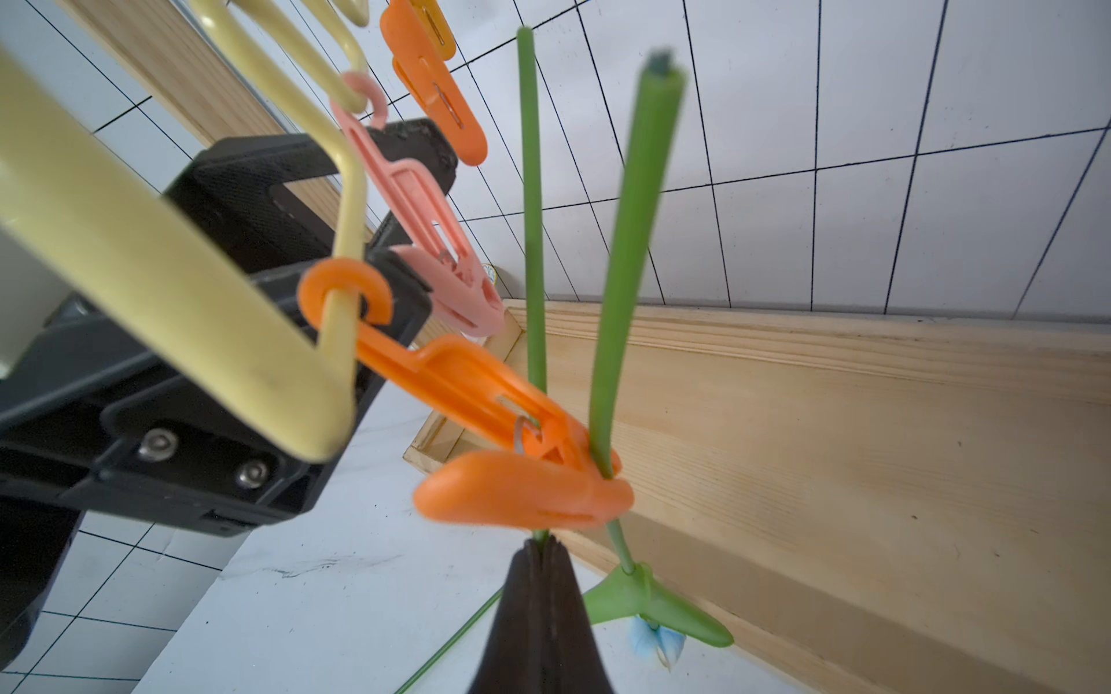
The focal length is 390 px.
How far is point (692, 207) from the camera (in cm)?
38.3
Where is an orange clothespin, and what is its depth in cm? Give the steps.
Position in the image: (460, 126)
Endpoints: (413, 96), (451, 74)
Size in pixels = sqrt((451 - 413)^2 + (96 - 74)^2) = 44 px
True size: about 1.3 cm
Distance from the camera = focal length * true size / size in pixels = 390 * 1.3 / 44 = 11.5 cm
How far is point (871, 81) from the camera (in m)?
0.256
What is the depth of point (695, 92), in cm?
31.0
